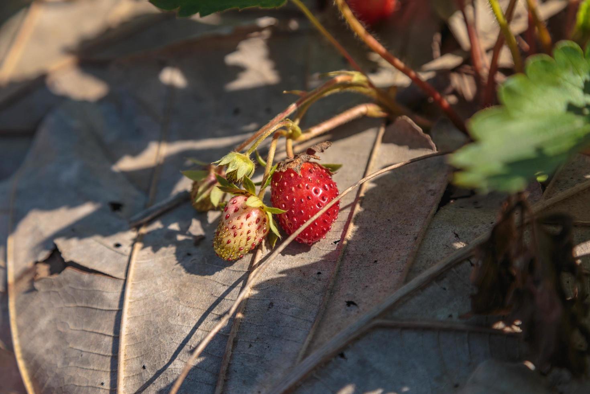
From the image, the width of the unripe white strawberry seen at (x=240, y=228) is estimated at 1.4 cm.
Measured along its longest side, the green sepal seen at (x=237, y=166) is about 1.3 cm.
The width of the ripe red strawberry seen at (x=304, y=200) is 2.0 cm.
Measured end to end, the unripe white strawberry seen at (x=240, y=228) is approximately 2.1 cm.
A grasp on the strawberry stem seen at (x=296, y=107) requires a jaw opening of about 0.2 cm.
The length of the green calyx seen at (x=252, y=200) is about 2.6 cm.
